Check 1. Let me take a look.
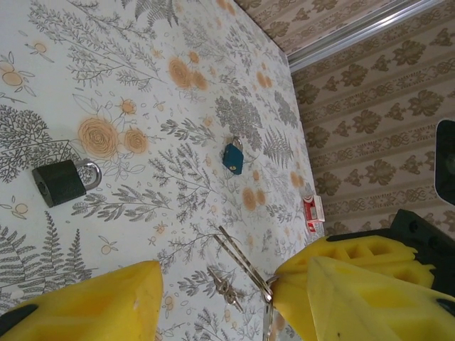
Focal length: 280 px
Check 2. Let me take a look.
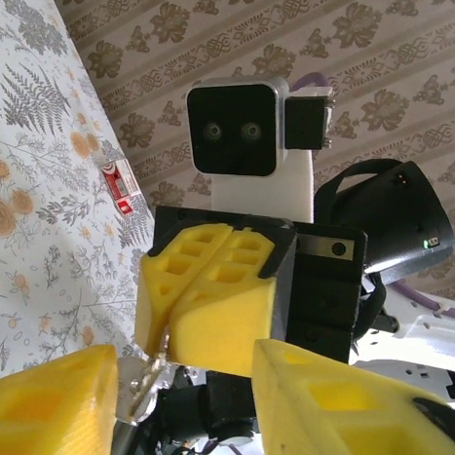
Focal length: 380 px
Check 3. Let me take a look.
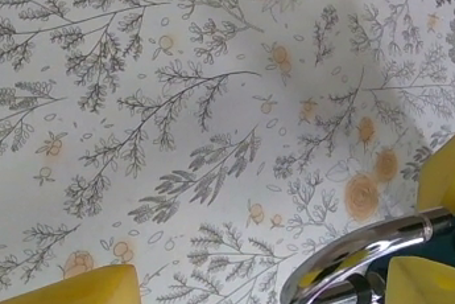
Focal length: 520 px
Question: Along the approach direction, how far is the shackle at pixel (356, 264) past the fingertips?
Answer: 0.011 meters.

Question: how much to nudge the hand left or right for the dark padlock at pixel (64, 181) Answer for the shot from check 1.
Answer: Left by 0.131 meters.

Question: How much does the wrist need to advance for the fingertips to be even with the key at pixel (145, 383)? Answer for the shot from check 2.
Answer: 0.007 meters.

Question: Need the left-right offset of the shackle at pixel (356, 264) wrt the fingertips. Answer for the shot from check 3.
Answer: Right by 0.019 meters.

